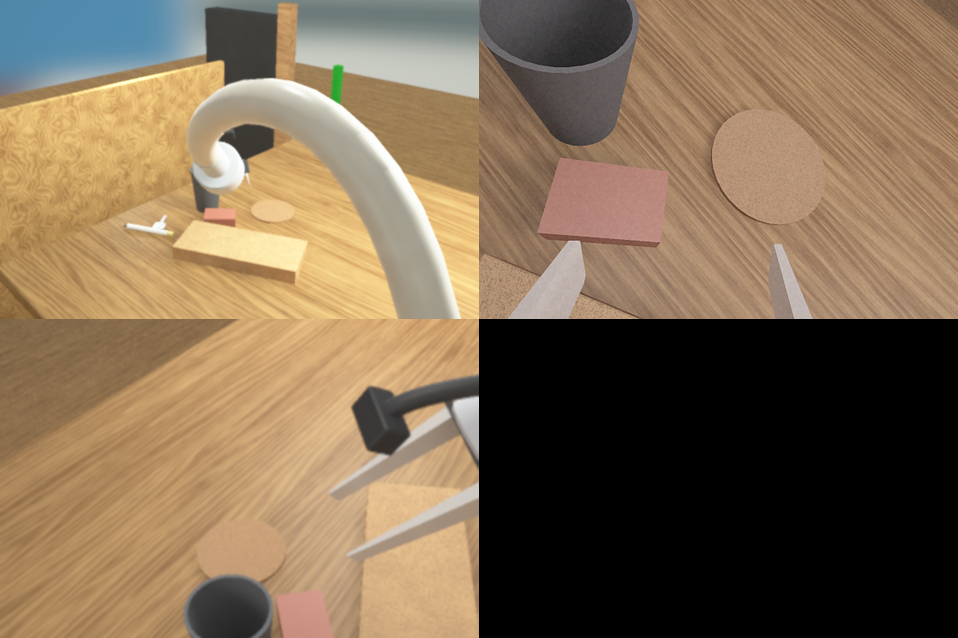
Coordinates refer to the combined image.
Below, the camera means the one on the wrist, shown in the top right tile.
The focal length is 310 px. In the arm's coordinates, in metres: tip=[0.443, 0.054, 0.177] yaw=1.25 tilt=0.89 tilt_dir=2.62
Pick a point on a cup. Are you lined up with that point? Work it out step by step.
Cup: pixel (561, 35)
Going straight down, the gripper lands at: (648, 276)
Offset right in the image ~ -0.072 m
Offset up in the image ~ 0.127 m
Image right, in the arm's axes = (cos(yaw), sin(yaw)) = (cos(1.25), sin(1.25)) = (0.315, 0.949)
Image up, in the arm's axes = (-sin(yaw), cos(yaw)) = (-0.949, 0.315)
Move = offset right * image right + offset up * image up = -0.072 * (0.315, 0.949) + 0.127 * (-0.949, 0.315) = (-0.143, -0.028) m
New position = tip + move = (0.443, 0.054) + (-0.143, -0.028) = (0.300, 0.026) m
Length of the move = sqrt((-0.143)**2 + (-0.028)**2) = 0.146 m
Lined up (within 0.02 m)? 0.146 >= 0.02, so no
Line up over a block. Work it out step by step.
Block: pixel (605, 204)
Going straight down, the gripper lands at: (648, 276)
Offset right in the image ~ -0.031 m
Offset up in the image ~ 0.035 m
Image right, in the arm's axes = (cos(yaw), sin(yaw)) = (cos(1.25), sin(1.25)) = (0.315, 0.949)
Image up, in the arm's axes = (-sin(yaw), cos(yaw)) = (-0.949, 0.315)
Move = offset right * image right + offset up * image up = -0.031 * (0.315, 0.949) + 0.035 * (-0.949, 0.315) = (-0.043, -0.018) m
New position = tip + move = (0.443, 0.054) + (-0.043, -0.018) = (0.400, 0.036) m
Length of the move = sqrt((-0.043)**2 + (-0.018)**2) = 0.047 m
Lined up to begin with (within 0.02 m)? 0.047 >= 0.02, so no
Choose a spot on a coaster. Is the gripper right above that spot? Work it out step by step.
Coaster: pixel (767, 167)
Going straight down, the gripper lands at: (648, 276)
Offset right in the image ~ 0.082 m
Offset up in the image ~ 0.079 m
Image right, in the arm's axes = (cos(yaw), sin(yaw)) = (cos(1.25), sin(1.25)) = (0.315, 0.949)
Image up, in the arm's axes = (-sin(yaw), cos(yaw)) = (-0.949, 0.315)
Move = offset right * image right + offset up * image up = 0.082 * (0.315, 0.949) + 0.079 * (-0.949, 0.315) = (-0.049, 0.103) m
New position = tip + move = (0.443, 0.054) + (-0.049, 0.103) = (0.394, 0.157) m
Length of the move = sqrt((-0.049)**2 + 0.103**2) = 0.114 m
Lined up (within 0.02 m)? 0.114 >= 0.02, so no
